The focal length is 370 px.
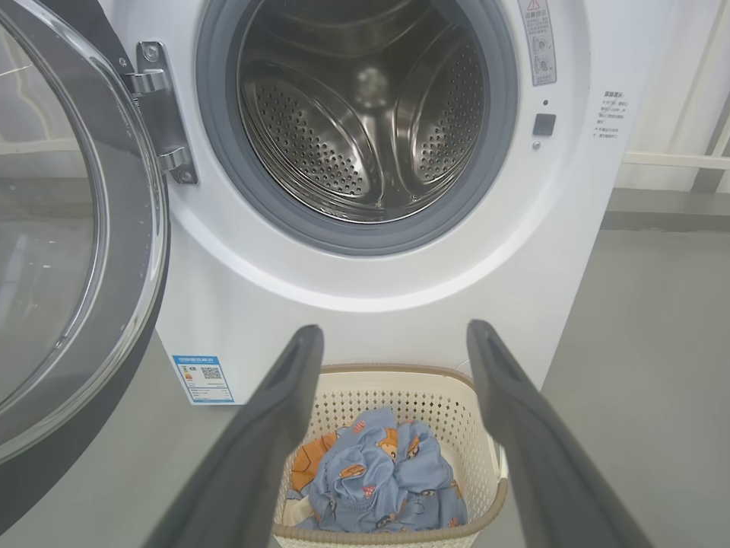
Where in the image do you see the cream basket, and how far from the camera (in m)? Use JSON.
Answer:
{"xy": [485, 457], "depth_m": 0.433}

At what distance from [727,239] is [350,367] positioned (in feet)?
4.321

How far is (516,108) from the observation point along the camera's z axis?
1.228ft

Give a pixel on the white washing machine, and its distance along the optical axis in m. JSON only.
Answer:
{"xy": [391, 304], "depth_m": 0.503}

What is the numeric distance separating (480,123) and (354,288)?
254mm

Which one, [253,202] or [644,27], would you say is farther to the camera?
[253,202]

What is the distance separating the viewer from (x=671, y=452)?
0.523 m

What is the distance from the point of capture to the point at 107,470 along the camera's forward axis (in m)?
0.554

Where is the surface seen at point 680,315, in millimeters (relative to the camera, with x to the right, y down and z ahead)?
(723, 97, 787)

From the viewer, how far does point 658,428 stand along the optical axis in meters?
0.558

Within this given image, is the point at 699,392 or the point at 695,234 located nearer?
the point at 699,392

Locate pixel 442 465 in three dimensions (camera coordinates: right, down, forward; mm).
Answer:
(96, 239, 465)

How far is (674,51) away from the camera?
995mm

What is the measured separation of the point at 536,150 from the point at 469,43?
132mm

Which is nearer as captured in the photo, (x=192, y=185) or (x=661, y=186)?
(x=192, y=185)

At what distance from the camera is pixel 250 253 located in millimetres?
481

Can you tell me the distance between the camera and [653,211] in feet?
3.747

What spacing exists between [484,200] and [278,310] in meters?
0.294

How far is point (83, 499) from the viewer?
521mm
